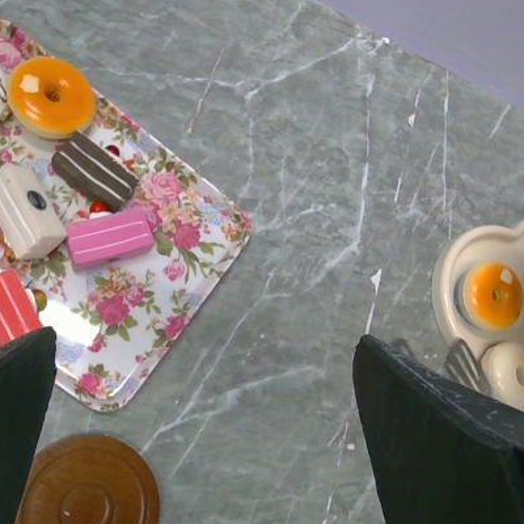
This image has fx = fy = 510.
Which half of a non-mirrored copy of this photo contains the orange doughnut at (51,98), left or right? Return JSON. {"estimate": "left"}
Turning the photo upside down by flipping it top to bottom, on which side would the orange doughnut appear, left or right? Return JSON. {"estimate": "left"}
